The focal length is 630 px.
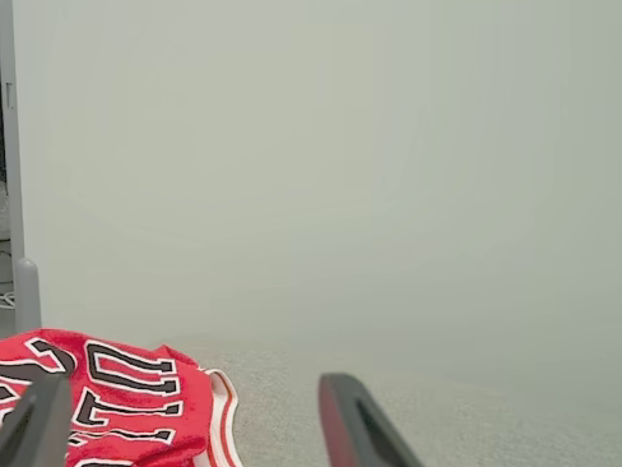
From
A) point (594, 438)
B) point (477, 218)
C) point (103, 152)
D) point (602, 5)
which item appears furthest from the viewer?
point (103, 152)

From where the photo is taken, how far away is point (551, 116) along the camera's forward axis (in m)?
0.747

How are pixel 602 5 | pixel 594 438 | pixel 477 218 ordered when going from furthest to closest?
pixel 477 218
pixel 602 5
pixel 594 438

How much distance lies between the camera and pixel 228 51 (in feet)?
2.691

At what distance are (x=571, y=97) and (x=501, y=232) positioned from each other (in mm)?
157

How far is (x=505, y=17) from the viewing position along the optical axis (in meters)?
0.738

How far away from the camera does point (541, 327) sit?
2.620 ft

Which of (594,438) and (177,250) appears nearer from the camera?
(594,438)

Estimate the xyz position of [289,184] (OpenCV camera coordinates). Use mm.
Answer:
(-29, -61, 840)

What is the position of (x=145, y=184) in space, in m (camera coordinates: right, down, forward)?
(-0.234, -0.071, 0.893)

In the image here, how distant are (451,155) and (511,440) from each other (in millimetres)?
429

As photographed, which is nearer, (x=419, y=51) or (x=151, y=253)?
(x=419, y=51)

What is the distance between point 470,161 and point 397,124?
0.095 metres

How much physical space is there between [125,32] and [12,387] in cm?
65.5

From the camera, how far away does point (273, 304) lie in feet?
2.906

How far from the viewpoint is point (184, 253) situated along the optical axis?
0.903 meters

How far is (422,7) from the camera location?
75.6cm

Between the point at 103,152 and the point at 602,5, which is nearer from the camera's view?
the point at 602,5

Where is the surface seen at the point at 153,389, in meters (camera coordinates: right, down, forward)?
(-0.090, 0.090, 0.348)

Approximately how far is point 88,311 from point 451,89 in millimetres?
618

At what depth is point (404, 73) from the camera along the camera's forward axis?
0.776 m

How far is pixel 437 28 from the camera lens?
756 mm

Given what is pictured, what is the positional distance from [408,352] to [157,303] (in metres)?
0.376
